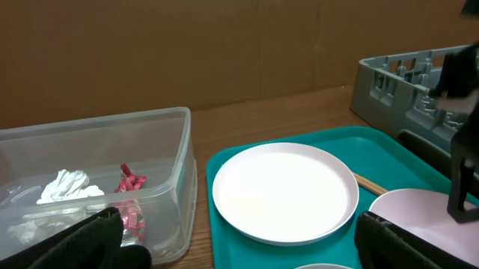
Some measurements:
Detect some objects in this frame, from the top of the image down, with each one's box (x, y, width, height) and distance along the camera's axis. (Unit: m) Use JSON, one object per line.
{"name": "gray dish rack", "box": [351, 46, 116, 106], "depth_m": 0.415}
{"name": "clear plastic bin", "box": [0, 108, 197, 156], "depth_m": 0.385}
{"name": "teal tray", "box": [207, 126, 244, 143], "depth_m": 0.389}
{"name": "white plate", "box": [213, 143, 146, 103], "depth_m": 0.332}
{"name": "red foil wrapper", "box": [115, 164, 32, 80], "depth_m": 0.217}
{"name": "crumpled white tissue", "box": [8, 170, 98, 74], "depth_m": 0.299}
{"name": "wooden stick", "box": [353, 173, 35, 23], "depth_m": 0.318}
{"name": "white plate", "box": [370, 189, 109, 78], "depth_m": 0.242}

